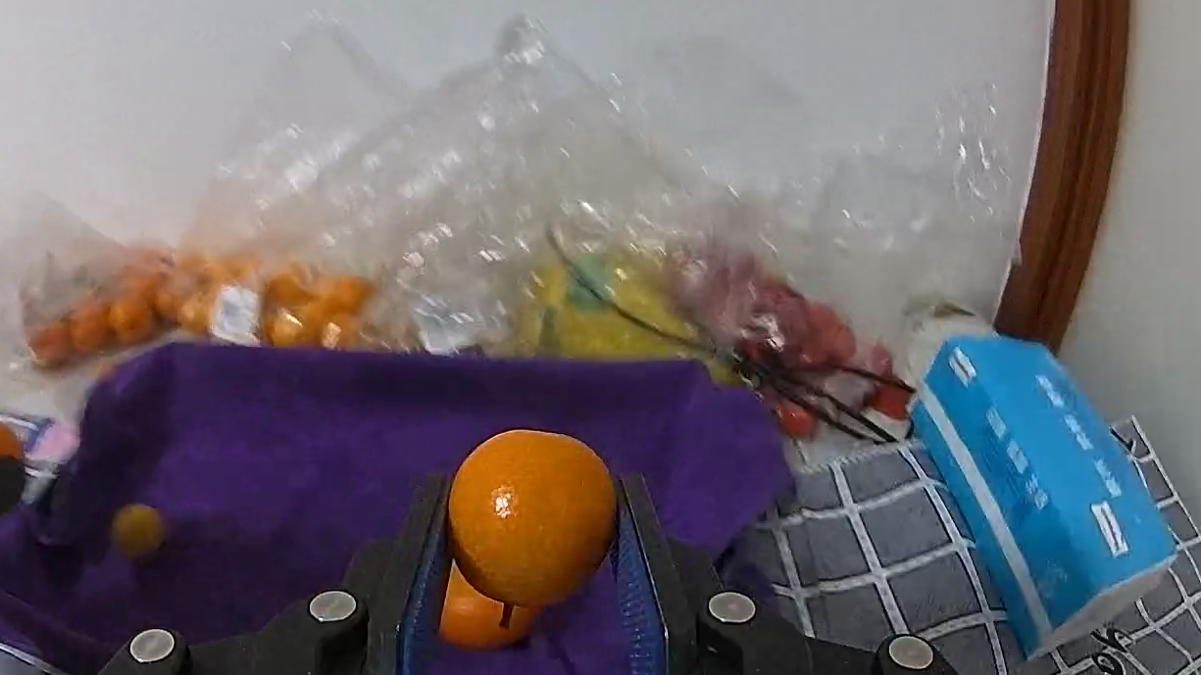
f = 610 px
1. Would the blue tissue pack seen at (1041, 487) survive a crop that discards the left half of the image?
yes
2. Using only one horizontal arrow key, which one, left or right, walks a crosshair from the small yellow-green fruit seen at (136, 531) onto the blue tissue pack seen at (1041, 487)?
right
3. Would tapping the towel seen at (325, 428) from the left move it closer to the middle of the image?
yes
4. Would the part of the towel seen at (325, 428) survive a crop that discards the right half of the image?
yes
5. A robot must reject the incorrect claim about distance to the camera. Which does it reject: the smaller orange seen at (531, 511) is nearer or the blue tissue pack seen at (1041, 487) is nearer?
the blue tissue pack is nearer
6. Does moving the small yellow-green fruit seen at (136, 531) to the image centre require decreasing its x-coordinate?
no
